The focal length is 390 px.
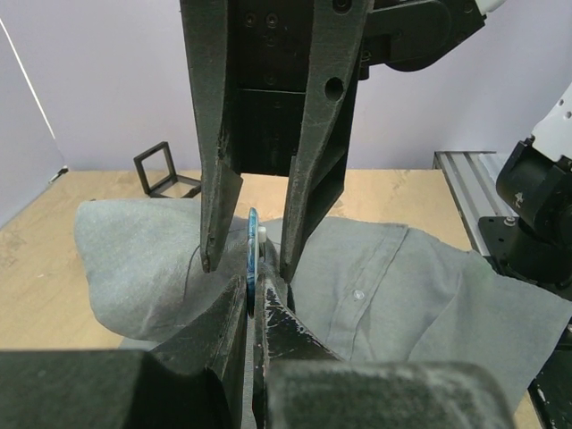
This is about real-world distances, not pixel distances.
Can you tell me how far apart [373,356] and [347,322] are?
1.75 inches

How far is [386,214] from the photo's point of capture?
1.843ft

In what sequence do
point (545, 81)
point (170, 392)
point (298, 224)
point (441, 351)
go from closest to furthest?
point (170, 392), point (298, 224), point (441, 351), point (545, 81)

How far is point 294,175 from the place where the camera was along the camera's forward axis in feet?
0.51

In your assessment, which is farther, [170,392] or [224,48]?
[224,48]

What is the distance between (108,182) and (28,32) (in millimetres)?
283

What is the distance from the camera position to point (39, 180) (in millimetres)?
716

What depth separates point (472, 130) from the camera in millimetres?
650

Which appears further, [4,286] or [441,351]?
[4,286]

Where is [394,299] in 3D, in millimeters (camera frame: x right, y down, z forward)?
(118, 93, 420)

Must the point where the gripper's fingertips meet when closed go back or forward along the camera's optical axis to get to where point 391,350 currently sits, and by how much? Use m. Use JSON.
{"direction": "forward", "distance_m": 0.217}

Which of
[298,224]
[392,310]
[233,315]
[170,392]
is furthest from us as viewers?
[392,310]

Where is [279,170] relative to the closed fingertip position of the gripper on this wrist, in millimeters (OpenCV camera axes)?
(9, -50, 56)

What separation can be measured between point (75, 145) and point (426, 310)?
2.337 feet

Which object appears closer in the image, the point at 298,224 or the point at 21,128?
the point at 298,224

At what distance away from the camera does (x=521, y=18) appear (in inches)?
21.26

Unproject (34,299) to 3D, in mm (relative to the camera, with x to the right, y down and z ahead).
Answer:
(-313, 106, 462)

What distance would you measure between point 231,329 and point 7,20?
2.597ft

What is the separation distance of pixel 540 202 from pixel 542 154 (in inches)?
1.85

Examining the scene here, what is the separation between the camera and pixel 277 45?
0.17 meters

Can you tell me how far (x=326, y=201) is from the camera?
20.0 cm

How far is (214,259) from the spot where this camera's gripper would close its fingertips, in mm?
24

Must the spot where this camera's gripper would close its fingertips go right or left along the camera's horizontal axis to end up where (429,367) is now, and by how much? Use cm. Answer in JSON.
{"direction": "right", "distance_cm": 2.5}

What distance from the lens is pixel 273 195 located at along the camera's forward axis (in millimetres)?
620

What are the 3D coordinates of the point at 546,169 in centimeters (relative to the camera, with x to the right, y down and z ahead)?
(23.7, -4.1, 35.5)

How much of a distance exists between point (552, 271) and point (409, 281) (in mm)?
141

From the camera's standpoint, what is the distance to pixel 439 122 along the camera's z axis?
649 millimetres
